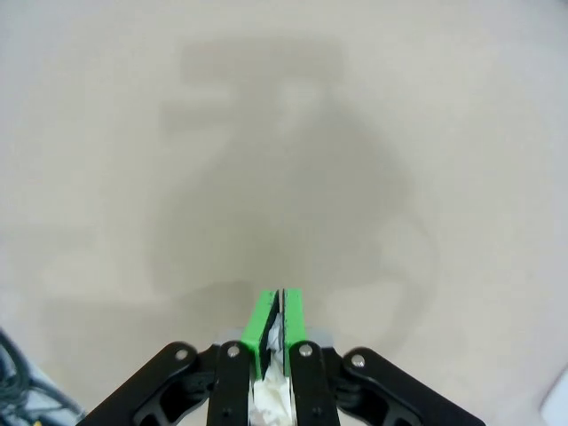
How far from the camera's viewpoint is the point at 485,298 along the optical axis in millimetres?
201

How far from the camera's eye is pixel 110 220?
0.163 m

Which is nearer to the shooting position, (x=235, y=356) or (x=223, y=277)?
(x=235, y=356)

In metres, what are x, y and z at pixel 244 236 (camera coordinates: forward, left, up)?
(0.171, 0.021, -0.008)

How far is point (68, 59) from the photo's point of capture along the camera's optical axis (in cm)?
13.0

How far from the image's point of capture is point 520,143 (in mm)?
163

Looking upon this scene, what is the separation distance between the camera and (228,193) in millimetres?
163

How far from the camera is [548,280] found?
20.4 cm

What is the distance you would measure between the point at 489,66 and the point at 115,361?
315 millimetres

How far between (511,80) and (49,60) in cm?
27.1

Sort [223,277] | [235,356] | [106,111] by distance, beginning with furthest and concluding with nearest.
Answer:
[223,277] → [106,111] → [235,356]

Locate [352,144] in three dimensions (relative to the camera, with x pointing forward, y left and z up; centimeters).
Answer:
(15.8, -3.5, 3.9)

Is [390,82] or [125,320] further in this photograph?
[125,320]

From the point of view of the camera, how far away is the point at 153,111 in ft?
0.478

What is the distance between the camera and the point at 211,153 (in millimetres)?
155

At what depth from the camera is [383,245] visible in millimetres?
179

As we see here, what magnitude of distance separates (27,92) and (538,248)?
0.361 meters

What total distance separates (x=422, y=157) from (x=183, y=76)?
0.131 meters

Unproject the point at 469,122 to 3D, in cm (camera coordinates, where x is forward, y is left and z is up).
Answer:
(15.7, -10.6, 5.6)

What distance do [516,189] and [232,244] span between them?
0.185 metres

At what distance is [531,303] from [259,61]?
0.274 metres

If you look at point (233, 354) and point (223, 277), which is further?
point (223, 277)

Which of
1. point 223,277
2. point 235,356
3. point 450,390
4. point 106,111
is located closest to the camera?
point 235,356
